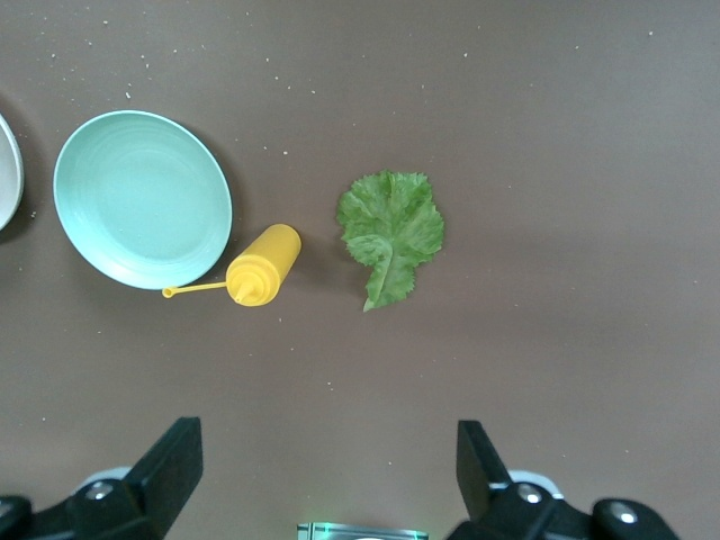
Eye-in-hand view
If a cloth is pulled across the picture starting from the left edge, which gets covered first: the yellow squeeze bottle located at x=255, y=275 or the leaf?
Answer: the yellow squeeze bottle
Measuring horizontal pixel position from the image's left edge, is the leaf nearer to that edge than the yellow squeeze bottle located at x=255, y=275?
Answer: no
